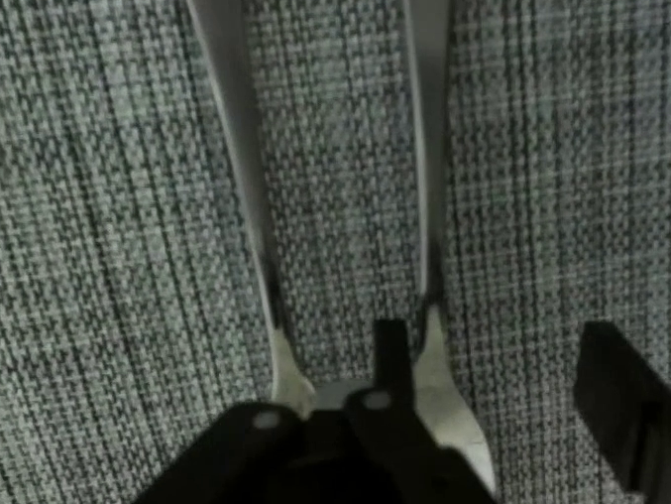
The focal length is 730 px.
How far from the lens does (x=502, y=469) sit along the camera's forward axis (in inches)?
7.44

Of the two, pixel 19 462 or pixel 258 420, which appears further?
pixel 19 462

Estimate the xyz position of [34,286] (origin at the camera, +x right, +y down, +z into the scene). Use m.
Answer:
(-0.067, 0.008, 0.164)

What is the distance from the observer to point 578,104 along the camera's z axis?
0.16 m

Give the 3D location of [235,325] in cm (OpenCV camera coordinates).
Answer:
(-2.3, 1.7, 17.1)

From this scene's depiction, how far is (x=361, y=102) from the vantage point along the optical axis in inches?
6.21

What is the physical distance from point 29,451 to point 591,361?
0.13 meters

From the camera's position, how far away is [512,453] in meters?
0.19

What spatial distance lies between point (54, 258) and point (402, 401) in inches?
3.38

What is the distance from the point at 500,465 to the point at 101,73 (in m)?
0.14

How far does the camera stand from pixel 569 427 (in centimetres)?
18.6

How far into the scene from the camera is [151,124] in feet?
0.51

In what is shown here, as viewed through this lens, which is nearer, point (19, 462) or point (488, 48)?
point (488, 48)

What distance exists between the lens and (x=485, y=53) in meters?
0.16

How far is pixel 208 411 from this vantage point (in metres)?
0.18

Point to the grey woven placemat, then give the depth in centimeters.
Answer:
(664,161), 16.7 centimeters

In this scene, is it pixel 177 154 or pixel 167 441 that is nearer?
pixel 177 154

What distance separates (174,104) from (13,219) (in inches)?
1.70
